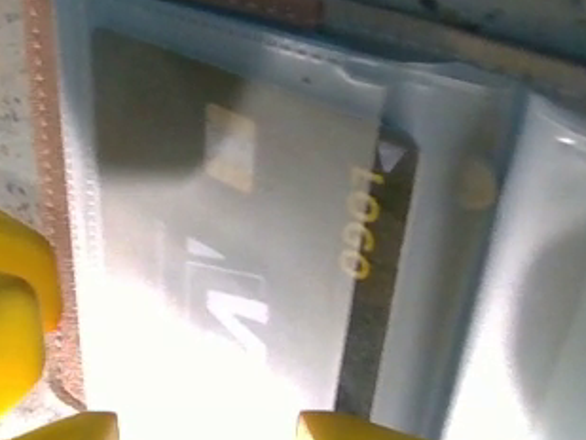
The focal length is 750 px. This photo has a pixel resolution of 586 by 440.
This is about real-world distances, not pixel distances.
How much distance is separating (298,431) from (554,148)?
0.043 metres

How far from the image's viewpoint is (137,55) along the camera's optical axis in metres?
0.106

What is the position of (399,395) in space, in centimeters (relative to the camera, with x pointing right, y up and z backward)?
(1.4, -2.4, -10.6)

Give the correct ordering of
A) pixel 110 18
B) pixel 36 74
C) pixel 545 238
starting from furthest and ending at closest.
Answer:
pixel 36 74 > pixel 110 18 > pixel 545 238

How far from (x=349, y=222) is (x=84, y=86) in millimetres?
49

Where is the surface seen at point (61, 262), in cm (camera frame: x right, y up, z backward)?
(-4.9, -0.9, -15.3)

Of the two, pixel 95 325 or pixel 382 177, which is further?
pixel 95 325

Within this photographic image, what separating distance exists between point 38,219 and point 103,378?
3.7 cm

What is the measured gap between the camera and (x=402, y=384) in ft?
0.344

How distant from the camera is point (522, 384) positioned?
0.307ft

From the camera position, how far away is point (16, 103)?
0.142m

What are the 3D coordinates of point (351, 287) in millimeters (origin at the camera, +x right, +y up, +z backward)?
(7, -9, -102)

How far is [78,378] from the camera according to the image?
0.168m

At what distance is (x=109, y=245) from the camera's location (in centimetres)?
13.0

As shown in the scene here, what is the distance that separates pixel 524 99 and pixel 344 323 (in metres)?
0.040

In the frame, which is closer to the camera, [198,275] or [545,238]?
[545,238]

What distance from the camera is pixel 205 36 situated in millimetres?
99

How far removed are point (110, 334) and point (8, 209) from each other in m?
0.043

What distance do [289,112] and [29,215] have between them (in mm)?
86

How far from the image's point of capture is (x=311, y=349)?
0.368 feet

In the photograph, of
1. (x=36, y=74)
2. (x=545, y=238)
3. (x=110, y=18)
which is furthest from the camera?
(x=36, y=74)

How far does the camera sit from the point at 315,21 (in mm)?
92

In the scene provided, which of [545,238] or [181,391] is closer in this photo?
[545,238]
